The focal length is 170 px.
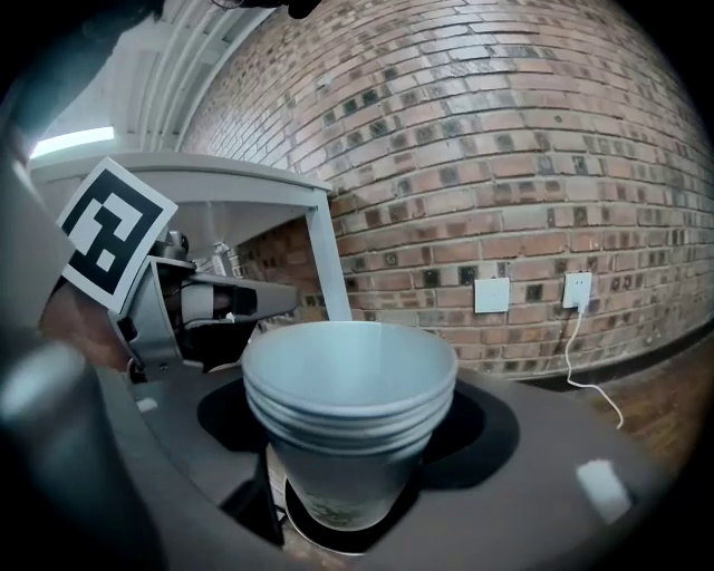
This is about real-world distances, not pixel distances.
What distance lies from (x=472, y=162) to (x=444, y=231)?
17.3 centimetres

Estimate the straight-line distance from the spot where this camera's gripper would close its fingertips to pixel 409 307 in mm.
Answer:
377

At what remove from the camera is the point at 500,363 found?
1.158ft

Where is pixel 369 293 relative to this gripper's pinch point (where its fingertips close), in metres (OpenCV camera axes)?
(0.053, -0.012, 0.390)

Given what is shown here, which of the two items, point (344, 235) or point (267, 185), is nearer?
point (267, 185)

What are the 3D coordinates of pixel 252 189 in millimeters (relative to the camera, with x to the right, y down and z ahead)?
(-176, -158, 244)

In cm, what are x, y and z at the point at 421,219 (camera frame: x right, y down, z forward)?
(15.9, -14.6, 37.3)

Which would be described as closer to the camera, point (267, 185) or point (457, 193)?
point (267, 185)

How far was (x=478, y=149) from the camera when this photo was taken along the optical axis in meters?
0.264

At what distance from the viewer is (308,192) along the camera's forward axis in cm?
37.4

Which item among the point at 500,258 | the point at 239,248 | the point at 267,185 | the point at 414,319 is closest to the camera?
the point at 267,185

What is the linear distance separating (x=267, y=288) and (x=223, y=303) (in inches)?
1.32

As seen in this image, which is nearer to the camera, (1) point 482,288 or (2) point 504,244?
(2) point 504,244

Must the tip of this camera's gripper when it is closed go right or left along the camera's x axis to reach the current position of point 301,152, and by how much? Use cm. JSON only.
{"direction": "left", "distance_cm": 16.8}

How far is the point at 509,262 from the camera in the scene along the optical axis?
300 millimetres

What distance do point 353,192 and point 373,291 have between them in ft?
0.945

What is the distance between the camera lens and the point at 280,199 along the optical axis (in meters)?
0.303

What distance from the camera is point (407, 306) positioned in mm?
450

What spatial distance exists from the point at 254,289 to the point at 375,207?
0.385 meters

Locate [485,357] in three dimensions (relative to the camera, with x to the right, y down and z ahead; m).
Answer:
(0.364, 0.214, 0.372)

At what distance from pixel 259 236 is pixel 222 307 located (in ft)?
2.298

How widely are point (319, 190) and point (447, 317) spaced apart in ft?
1.554

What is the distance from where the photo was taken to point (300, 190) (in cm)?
35.3

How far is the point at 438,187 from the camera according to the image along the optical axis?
1.093 ft

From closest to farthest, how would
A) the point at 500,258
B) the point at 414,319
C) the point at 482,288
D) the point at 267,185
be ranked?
the point at 267,185
the point at 500,258
the point at 482,288
the point at 414,319

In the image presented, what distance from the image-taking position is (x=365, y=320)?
0.531 metres

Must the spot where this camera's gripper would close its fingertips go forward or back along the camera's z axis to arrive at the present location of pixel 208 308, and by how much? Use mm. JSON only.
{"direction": "back", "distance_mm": 21}
